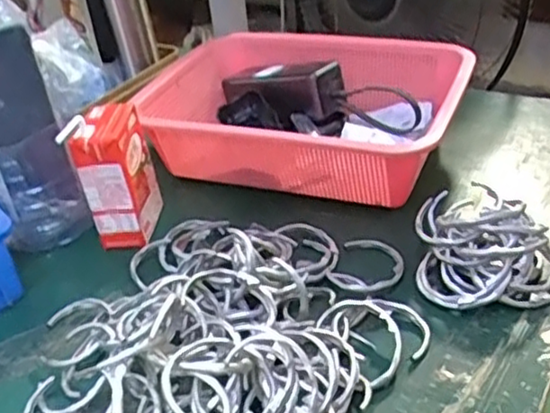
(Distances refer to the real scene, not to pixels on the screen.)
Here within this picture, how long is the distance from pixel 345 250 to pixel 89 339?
20.4 cm

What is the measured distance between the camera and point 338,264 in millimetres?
522

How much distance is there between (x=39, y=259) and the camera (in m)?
0.565

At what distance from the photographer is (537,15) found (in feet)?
6.183

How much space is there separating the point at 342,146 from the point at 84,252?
0.792 feet

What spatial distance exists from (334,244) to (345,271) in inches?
1.06

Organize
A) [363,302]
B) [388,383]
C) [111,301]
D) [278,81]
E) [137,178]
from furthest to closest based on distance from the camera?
[278,81] → [137,178] → [111,301] → [363,302] → [388,383]

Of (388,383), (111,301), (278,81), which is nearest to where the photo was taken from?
(388,383)

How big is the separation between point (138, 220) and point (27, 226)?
10.5 cm

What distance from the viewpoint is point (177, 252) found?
1.748ft

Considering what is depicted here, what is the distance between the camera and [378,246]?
0.526 metres

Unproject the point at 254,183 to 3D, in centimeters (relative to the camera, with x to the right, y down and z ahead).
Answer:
(-1.9, -2.1, 60.3)

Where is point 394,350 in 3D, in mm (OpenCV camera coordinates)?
(79, 94, 432)

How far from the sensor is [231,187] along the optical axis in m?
0.622

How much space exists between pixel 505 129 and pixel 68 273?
0.427 m

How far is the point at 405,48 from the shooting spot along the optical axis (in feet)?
2.132

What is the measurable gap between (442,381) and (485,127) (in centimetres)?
31.8

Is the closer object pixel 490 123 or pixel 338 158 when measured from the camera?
pixel 338 158

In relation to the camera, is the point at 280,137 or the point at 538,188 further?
the point at 538,188

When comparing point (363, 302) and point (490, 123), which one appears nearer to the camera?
point (363, 302)

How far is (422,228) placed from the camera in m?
0.508

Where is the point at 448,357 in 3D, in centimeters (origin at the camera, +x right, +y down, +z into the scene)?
(11.5, 10.0, 43.5)

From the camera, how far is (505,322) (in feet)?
1.486
